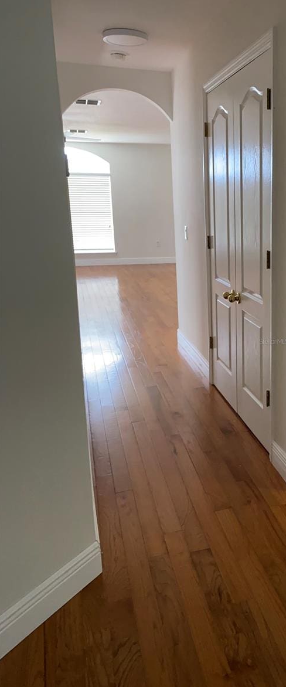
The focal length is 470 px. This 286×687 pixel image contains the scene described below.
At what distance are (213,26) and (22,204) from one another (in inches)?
87.4

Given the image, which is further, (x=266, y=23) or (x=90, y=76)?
(x=90, y=76)

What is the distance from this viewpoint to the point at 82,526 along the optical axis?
1.76m

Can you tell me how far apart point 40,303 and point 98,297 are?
5.88 meters

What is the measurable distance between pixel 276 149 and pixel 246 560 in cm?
180

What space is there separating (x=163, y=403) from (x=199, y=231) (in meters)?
1.33

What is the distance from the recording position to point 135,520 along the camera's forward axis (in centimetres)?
216

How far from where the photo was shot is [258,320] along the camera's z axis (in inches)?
101

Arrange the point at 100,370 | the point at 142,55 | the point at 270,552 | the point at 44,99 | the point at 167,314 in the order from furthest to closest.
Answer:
the point at 167,314, the point at 100,370, the point at 142,55, the point at 270,552, the point at 44,99

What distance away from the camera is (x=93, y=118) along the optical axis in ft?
21.6

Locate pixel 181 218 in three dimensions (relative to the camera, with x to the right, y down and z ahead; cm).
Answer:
(35, -110, 413)

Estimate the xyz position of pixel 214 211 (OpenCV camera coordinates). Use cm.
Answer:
(48, -90, 316)

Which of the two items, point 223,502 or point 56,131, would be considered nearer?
point 56,131

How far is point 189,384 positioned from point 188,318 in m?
0.81

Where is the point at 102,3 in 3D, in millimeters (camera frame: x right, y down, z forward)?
(-219, -1853, 2532)

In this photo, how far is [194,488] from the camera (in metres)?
2.37

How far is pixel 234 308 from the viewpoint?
2.94 meters

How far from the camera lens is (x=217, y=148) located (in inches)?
116

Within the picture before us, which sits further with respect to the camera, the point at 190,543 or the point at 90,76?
the point at 90,76

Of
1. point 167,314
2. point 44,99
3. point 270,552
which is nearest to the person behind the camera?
point 44,99

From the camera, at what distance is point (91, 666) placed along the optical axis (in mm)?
1490

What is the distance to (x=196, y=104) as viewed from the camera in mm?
3315

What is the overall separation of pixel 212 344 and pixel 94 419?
1.05 m
